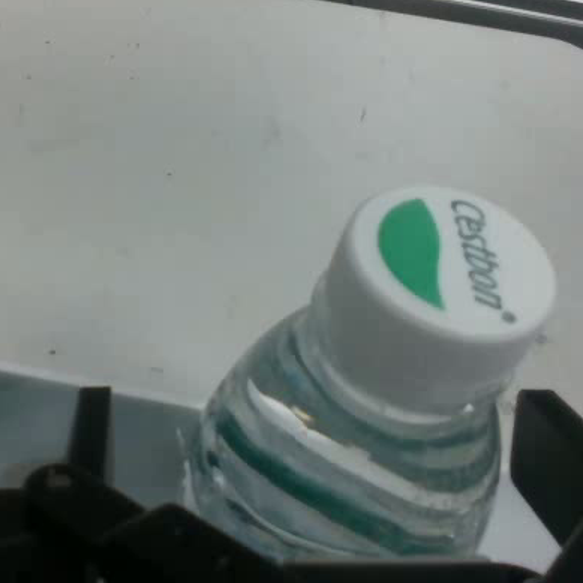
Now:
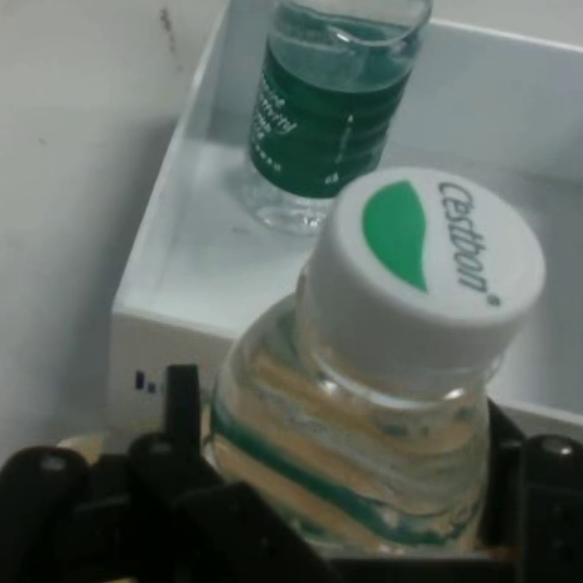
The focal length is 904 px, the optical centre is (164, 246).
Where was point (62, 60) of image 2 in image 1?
out of view
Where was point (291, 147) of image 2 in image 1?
out of view
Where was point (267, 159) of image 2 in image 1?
out of view
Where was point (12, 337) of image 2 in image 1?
out of view
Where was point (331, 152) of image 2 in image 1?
out of view
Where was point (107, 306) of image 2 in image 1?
out of view
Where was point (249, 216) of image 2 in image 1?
out of view
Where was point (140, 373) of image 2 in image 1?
out of view
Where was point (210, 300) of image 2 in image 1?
out of view
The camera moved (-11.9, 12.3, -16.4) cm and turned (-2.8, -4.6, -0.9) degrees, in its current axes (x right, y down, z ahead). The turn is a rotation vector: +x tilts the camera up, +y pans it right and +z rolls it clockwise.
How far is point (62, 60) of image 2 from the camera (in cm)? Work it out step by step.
Same point in image 1: out of view, so can't triangulate
Depth ≈ 49.0 cm
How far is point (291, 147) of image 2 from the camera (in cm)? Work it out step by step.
Same point in image 1: out of view, so can't triangulate
Depth ≈ 37.0 cm
